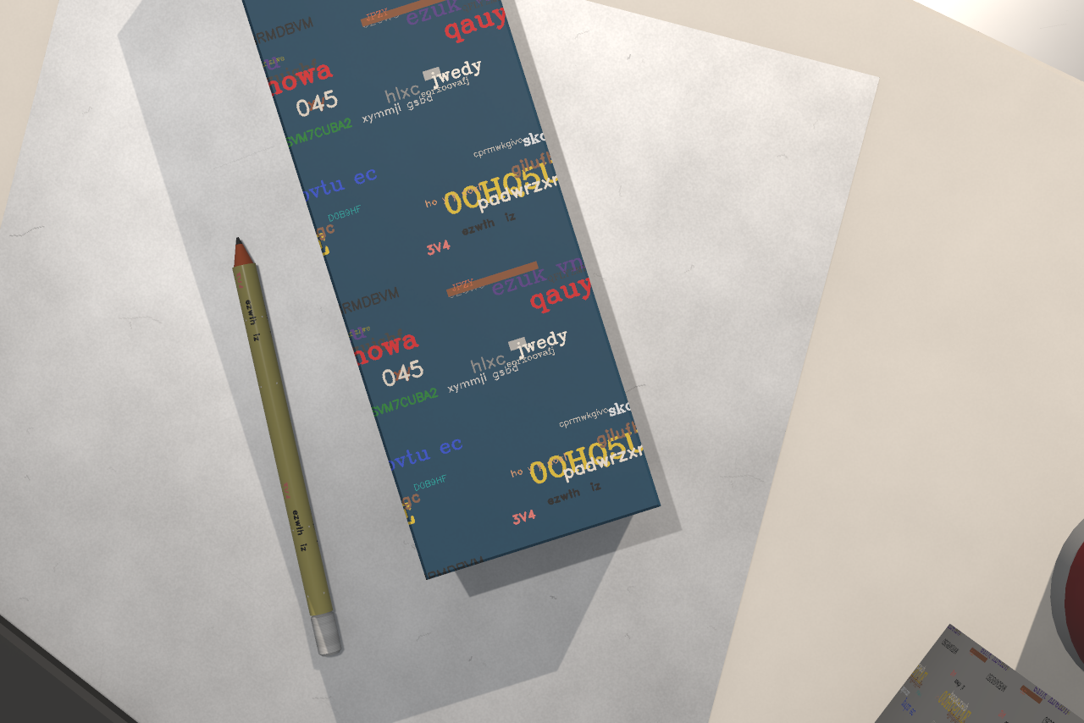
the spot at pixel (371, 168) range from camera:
18 inches
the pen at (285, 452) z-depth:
20 inches
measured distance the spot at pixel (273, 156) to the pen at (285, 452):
4 inches
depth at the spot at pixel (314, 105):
18 inches
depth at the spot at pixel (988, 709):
18 inches
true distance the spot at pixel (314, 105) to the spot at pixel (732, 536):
7 inches
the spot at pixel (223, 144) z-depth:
21 inches
